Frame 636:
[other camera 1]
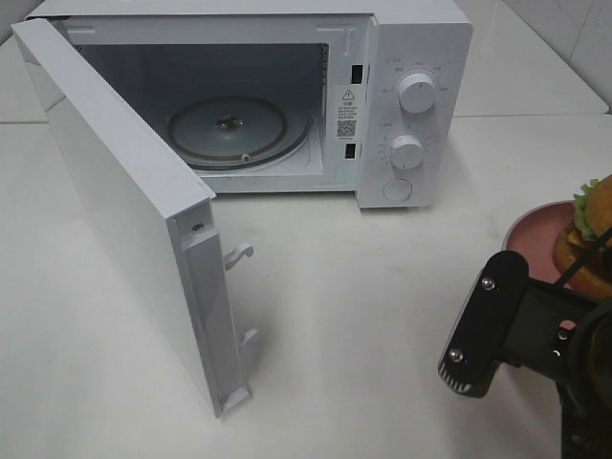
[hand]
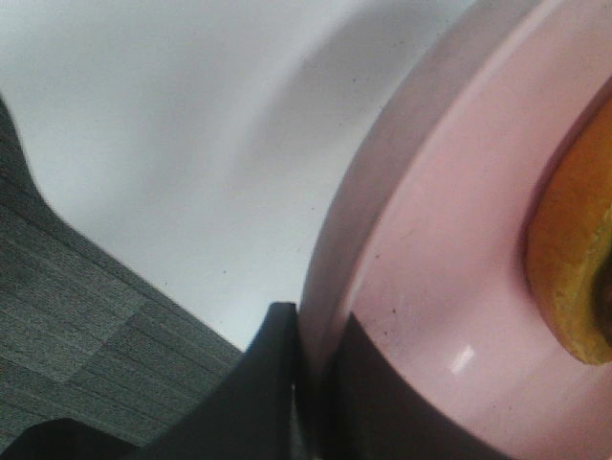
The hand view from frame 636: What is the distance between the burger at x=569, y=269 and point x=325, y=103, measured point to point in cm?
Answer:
Point x=325, y=103 lies at a distance from the burger at x=569, y=269 of about 13.4 cm.
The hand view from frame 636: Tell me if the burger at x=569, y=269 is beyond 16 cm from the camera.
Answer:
no
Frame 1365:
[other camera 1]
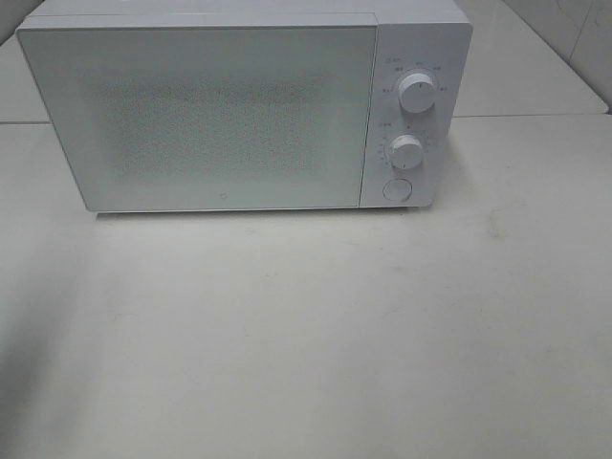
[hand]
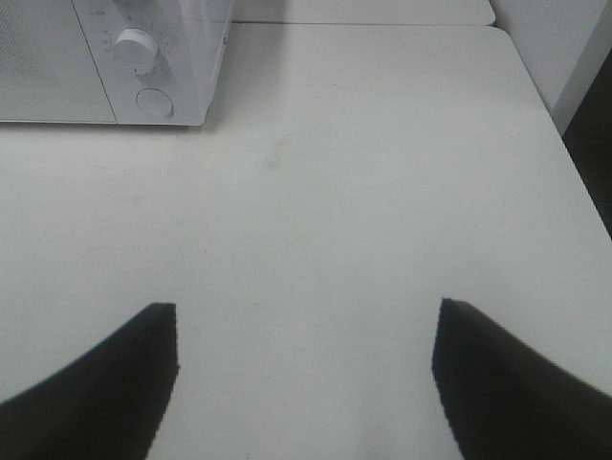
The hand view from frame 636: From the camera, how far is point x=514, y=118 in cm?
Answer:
In camera coordinates, point x=514, y=118 has a depth of 11.2 cm.
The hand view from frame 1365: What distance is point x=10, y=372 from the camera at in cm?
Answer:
The image puts point x=10, y=372 at a depth of 36.0 cm.
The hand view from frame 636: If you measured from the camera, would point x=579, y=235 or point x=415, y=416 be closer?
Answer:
Of point x=415, y=416 and point x=579, y=235, the one nearer the lens is point x=415, y=416.
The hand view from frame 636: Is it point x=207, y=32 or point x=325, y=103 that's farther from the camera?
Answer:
When point x=207, y=32 and point x=325, y=103 are compared by camera distance, the farther is point x=325, y=103.
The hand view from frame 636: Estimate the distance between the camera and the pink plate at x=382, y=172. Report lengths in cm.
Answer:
The pink plate at x=382, y=172 has a depth from the camera of 8.1 cm.
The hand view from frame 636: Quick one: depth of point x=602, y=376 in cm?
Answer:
The camera depth at point x=602, y=376 is 16.5 cm.
